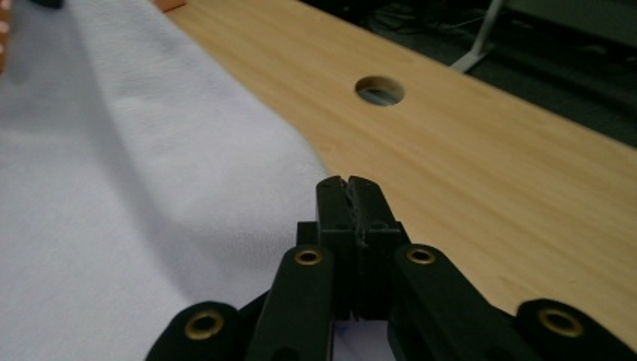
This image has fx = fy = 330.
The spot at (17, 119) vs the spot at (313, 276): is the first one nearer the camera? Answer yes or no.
no
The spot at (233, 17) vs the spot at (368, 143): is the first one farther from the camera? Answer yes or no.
yes
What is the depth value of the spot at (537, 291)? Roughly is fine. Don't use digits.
eight inches
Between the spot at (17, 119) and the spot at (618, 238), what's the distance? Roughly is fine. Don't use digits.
eighteen inches
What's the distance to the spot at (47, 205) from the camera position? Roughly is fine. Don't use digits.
nine inches
